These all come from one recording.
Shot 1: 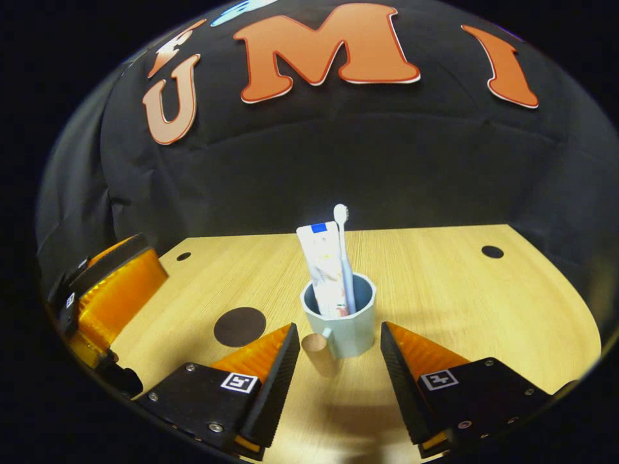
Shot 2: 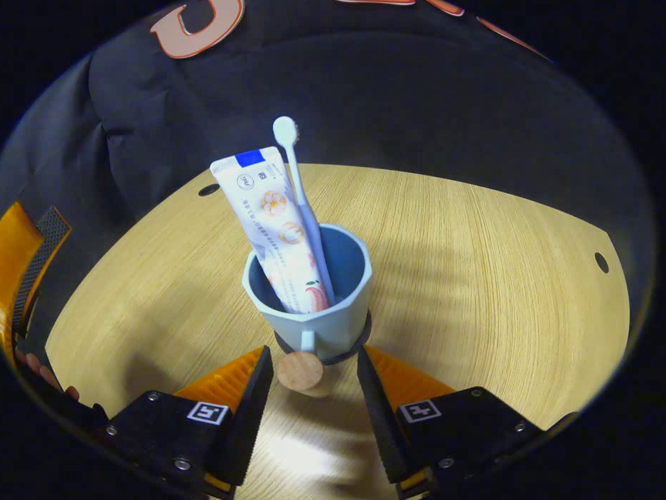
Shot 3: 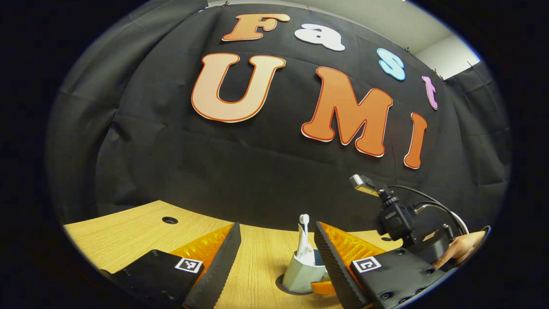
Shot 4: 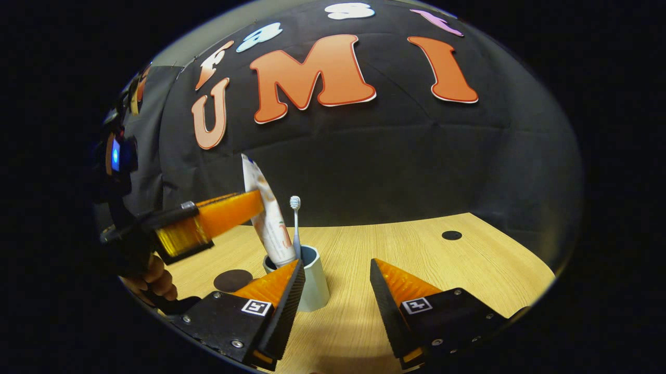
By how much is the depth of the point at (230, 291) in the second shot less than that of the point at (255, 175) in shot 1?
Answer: 23.3 cm
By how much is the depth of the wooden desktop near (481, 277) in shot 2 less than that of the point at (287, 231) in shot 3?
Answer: 33.0 cm
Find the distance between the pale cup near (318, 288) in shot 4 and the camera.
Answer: 17.7 cm
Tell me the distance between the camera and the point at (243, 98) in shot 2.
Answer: 31.7 cm
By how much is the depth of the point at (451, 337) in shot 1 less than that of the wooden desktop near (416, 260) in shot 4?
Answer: 7.6 cm
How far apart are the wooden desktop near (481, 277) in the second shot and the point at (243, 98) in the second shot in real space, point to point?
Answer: 50.0 cm
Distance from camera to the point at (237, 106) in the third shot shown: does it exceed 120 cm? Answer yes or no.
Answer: no
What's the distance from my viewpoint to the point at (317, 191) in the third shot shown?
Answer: 53.9 cm
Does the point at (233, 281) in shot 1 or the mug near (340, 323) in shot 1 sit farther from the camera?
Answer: the point at (233, 281) in shot 1
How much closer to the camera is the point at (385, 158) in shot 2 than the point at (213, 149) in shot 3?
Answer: 12.4 cm
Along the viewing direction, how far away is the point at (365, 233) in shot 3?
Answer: 55.0 cm
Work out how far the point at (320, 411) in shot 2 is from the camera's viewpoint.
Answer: 14.1 cm
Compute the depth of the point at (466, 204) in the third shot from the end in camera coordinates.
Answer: 30.4 cm
